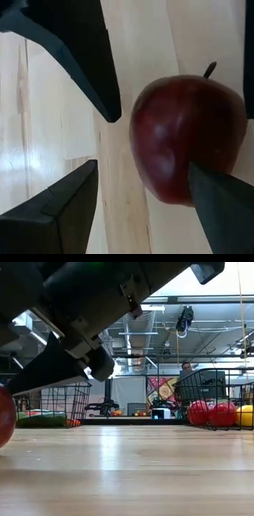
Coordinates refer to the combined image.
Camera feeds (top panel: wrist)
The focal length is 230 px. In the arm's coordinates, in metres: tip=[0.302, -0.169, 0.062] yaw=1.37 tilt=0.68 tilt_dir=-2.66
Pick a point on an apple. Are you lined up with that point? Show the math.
Apple: pixel (188, 138)
Going straight down, the gripper lands at: (154, 168)
Gap right in the picture ~ 0.019 m
Gap up in the picture ~ 0.015 m
Picture right, in the arm's axes = (cos(yaw), sin(yaw)) = (cos(1.37), sin(1.37)) = (0.199, 0.980)
Picture up, in the arm's axes = (-sin(yaw), cos(yaw)) = (-0.980, 0.199)
Move = gap right * picture right + gap up * picture up = 0.019 * (0.199, 0.980) + 0.015 * (-0.980, 0.199) = (-0.011, 0.022) m
Goal = tip + move = (0.302, -0.169) + (-0.011, 0.022) = (0.291, -0.147) m
Distance to move = sqrt((-0.011)**2 + 0.022**2) = 0.025 m
Lined up (within 0.02 m)? 0.025 >= 0.02, so no
